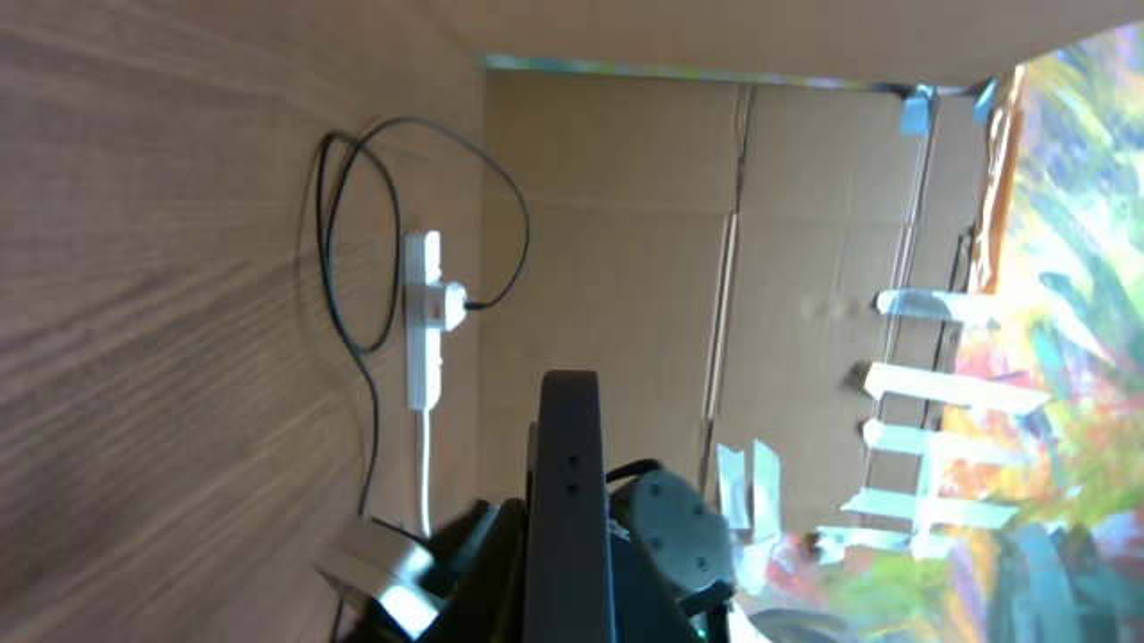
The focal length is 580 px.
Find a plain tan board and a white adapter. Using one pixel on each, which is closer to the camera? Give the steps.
Plain tan board: at (880, 41), depth ≈ 70.4 cm
White adapter: at (435, 297), depth ≈ 62.9 cm
Compare the depths: 62.9 < 70.4
Closer to the camera: white adapter
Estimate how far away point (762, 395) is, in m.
1.057
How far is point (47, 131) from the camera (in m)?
0.219
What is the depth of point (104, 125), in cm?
24.4
